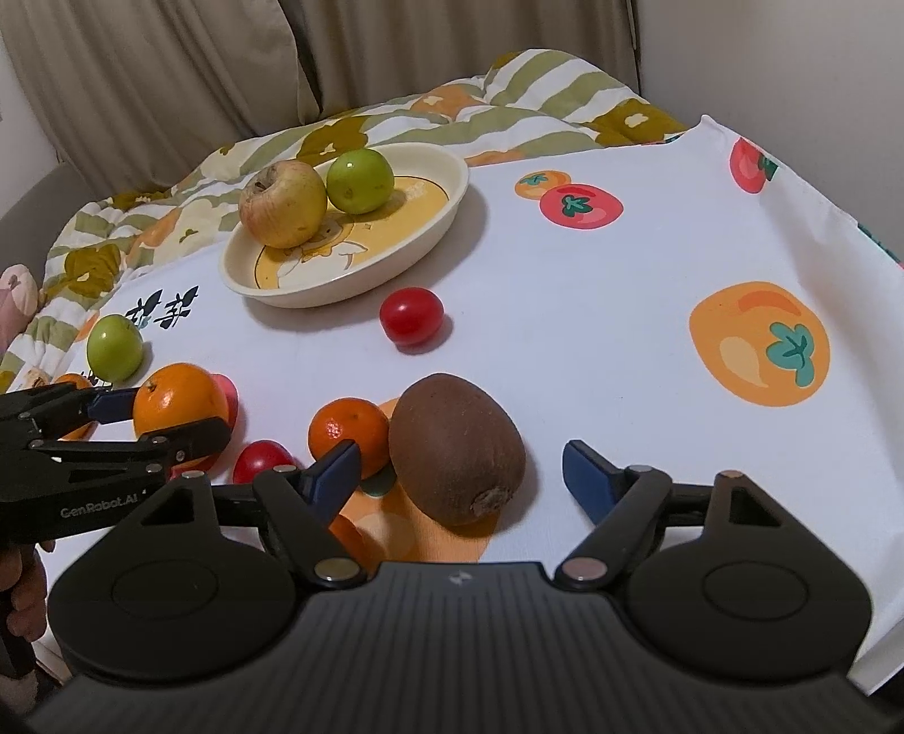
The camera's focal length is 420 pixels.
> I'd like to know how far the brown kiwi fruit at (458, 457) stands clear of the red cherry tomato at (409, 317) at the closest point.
about 60 millimeters
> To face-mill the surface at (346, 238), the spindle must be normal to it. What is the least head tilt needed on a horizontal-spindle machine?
about 90°
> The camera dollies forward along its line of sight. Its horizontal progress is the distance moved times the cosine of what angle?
about 51°
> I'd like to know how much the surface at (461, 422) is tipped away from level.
about 9°
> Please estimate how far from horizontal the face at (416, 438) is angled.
about 29°
